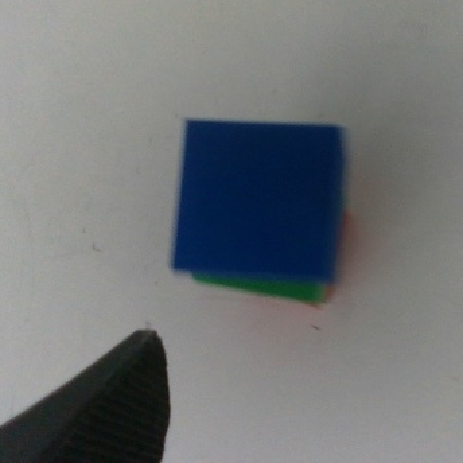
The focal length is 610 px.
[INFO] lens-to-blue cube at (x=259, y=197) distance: 19.5 cm
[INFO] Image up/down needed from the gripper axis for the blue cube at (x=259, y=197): up
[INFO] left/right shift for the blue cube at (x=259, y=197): 2.5 cm left
